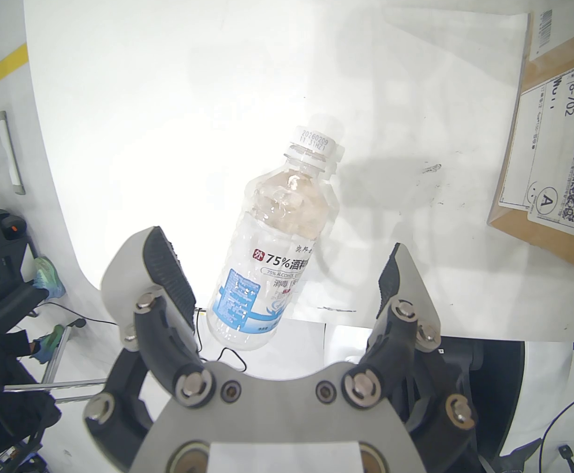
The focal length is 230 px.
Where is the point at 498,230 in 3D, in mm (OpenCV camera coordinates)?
(164, -4, 169)

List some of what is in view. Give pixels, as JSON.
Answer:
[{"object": "box", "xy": [541, 150]}, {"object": "clear bottle", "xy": [289, 210]}]

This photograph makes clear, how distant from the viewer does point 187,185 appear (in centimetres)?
22.0

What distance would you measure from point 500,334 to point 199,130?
1.076 feet

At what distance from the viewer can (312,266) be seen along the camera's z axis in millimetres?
214

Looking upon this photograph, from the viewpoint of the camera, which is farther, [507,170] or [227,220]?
[227,220]

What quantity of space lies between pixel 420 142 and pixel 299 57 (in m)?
0.111

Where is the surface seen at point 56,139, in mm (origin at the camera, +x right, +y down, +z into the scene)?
(-283, -119, 245)

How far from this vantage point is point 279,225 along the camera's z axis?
14.6cm

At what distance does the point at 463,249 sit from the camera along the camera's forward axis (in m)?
0.177

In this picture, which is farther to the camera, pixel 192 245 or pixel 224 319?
pixel 192 245

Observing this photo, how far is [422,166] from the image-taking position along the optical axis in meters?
0.167

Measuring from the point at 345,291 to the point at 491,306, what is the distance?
0.123 m

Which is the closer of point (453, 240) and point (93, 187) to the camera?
point (453, 240)

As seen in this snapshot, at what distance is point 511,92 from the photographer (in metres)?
0.141

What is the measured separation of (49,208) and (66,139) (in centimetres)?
138.3

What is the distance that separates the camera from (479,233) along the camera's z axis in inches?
6.75

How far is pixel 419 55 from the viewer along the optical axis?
146 mm
